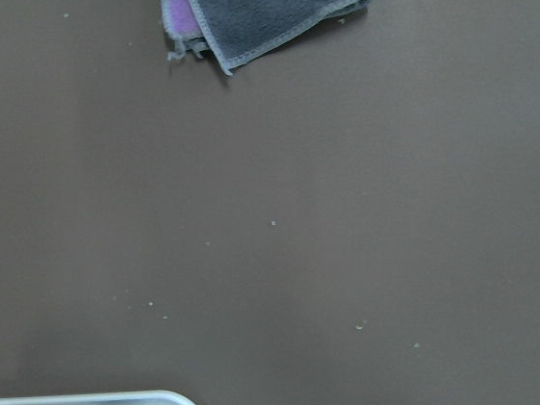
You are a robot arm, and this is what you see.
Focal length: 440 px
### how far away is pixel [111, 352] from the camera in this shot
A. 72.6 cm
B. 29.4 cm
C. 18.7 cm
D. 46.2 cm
B

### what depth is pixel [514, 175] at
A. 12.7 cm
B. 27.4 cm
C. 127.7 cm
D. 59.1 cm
B

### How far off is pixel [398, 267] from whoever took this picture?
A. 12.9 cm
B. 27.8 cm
B

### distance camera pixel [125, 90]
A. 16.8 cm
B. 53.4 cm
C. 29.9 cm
C

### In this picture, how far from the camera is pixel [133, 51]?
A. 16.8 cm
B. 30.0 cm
B

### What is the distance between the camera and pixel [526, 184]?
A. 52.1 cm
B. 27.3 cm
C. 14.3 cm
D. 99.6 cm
B

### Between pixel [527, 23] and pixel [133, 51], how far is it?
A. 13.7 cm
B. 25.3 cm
B

